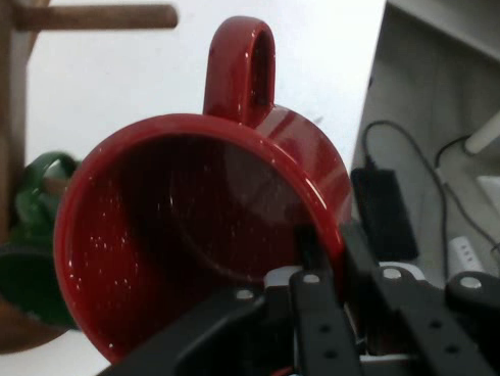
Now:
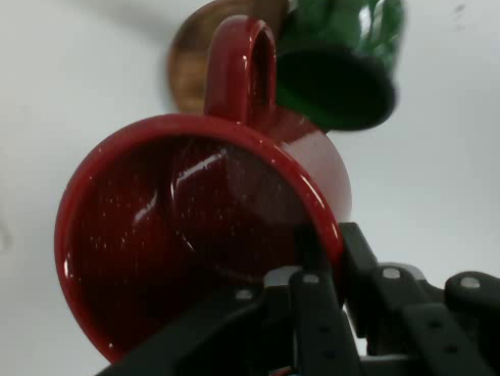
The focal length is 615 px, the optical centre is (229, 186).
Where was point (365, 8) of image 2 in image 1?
hidden
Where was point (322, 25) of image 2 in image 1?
[42, 225]
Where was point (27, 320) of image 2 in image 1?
out of view
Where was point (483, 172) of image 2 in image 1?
hidden
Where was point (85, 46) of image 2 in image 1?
out of view
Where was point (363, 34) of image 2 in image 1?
hidden
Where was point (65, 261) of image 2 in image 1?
moved
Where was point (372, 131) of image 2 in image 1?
hidden
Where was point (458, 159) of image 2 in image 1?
hidden
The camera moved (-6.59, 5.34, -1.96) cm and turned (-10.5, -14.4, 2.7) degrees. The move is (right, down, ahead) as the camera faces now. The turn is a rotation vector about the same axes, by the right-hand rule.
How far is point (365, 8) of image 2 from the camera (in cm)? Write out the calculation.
In image 1: hidden, so can't triangulate
Estimated depth ≈ 34.6 cm
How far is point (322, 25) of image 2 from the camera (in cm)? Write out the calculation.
In image 1: (42, 225)
Lens distortion: small
Corrected for the turn = (42, 225) rotated by (10.5, 14.4, -2.7) degrees = (201, 117)
Parallax in x = 201 − 322 = -121 px
Pixels from centre = 201 − 229 = -28 px
Depth = (focal length × move right − pixels from centre × move ahead) / parallax = (615 × (-6.59) − (-28) × (-1.96)) / (-121) = (-4052.85 − 54.88) / (-121) = -4107.73 / (-121) = 33.9 cm
